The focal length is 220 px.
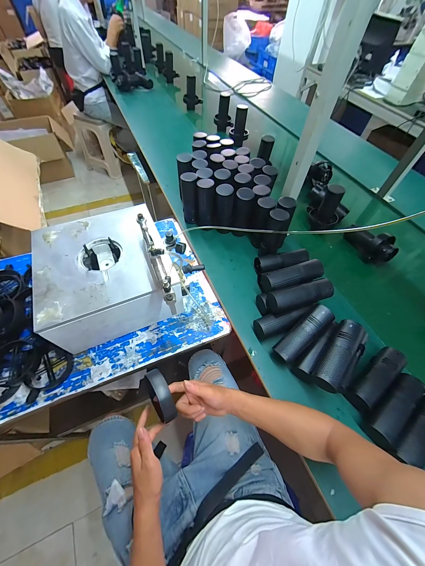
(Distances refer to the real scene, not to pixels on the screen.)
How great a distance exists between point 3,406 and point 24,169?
3.376 ft

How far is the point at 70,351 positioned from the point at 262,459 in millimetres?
522

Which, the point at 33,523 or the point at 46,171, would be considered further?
the point at 46,171

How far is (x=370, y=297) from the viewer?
79.4cm

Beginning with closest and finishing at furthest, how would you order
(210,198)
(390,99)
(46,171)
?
(210,198), (390,99), (46,171)

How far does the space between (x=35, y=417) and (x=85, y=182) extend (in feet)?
6.59

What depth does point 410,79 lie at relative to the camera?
1364 mm

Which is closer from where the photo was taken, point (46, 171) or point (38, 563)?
point (38, 563)

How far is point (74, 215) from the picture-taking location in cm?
184.4

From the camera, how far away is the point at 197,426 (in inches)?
21.98

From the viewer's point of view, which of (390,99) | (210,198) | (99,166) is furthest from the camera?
(99,166)

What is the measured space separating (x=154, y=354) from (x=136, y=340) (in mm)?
67

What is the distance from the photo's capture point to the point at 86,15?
4.698 feet

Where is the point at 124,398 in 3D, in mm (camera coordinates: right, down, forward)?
(-333, 437, 834)

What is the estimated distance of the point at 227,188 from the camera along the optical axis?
26.17 inches

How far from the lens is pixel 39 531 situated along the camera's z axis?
86.4 centimetres

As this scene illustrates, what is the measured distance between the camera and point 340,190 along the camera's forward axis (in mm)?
689

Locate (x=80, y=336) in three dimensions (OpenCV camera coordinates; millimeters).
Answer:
(-306, 125, 510)

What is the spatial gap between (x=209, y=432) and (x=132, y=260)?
0.45m

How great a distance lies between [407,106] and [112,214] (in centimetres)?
205.6

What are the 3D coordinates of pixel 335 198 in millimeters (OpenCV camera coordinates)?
(401, -275, 715)

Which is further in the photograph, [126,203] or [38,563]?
[126,203]

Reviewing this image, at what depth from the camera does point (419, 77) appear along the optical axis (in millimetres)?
1388
